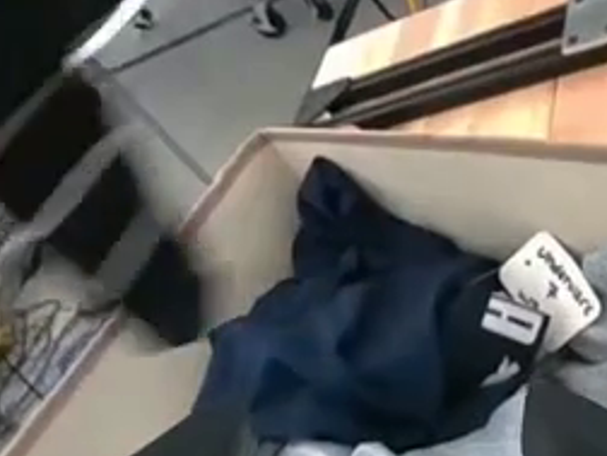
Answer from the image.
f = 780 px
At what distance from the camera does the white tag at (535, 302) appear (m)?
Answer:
The camera is 0.36 meters from the white tag at (535, 302).
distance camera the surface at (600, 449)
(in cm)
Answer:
It's about 8 centimeters away.
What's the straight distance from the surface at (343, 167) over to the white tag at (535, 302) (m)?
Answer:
Somewhere around 0.13 meters.
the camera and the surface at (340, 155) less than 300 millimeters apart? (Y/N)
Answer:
N
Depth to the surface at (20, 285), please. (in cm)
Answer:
321 centimeters, roughly.
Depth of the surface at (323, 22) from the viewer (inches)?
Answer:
Looks like 117 inches.
